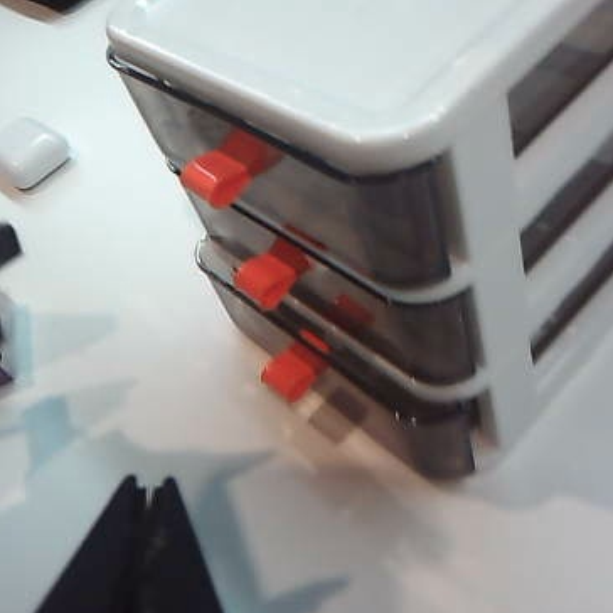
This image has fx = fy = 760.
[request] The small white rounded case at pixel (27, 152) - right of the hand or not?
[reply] No
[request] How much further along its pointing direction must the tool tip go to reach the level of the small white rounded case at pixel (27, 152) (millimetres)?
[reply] Roughly 358mm
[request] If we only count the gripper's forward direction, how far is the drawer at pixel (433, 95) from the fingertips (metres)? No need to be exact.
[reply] Roughly 0.11m
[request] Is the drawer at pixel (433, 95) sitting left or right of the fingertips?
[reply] Right
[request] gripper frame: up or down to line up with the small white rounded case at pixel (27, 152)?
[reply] Down
